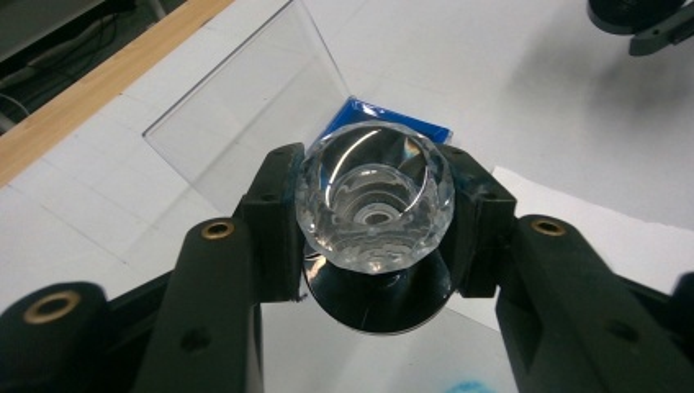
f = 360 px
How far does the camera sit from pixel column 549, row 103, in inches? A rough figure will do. ~11 inches
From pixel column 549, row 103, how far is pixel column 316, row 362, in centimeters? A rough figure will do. ~26 centimeters
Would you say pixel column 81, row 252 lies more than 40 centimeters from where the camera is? no
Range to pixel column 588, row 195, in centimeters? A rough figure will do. ~23 centimeters
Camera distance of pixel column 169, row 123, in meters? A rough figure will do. ~0.18 meters
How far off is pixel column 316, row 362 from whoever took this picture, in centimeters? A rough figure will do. ~20 centimeters
